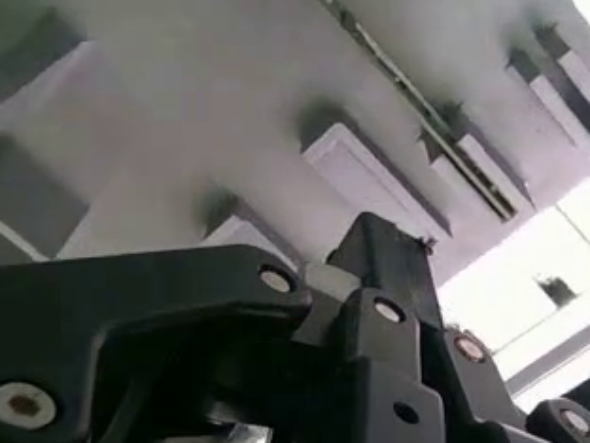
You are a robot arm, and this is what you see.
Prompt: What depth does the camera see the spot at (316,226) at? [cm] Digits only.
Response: 26.3

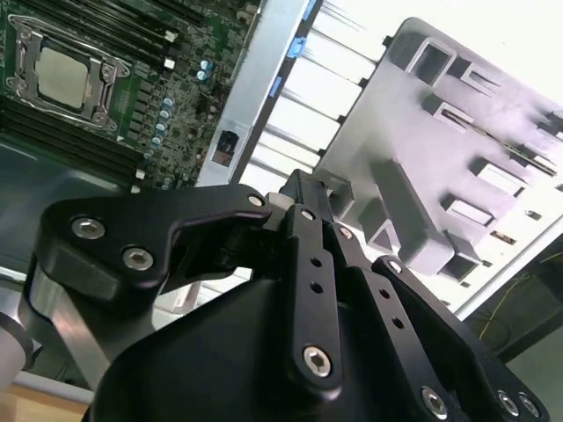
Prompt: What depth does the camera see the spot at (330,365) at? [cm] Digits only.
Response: 6.6

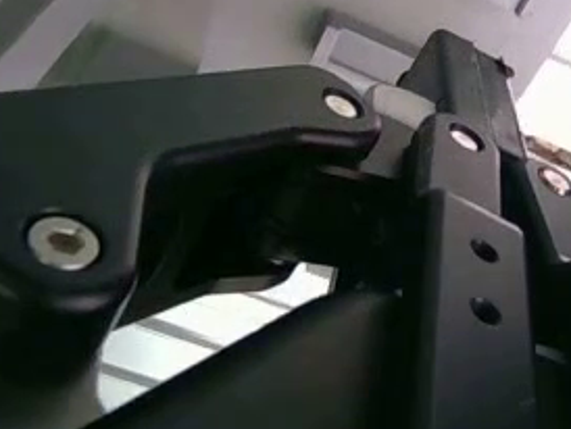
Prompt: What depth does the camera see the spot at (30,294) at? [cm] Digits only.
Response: 7.2

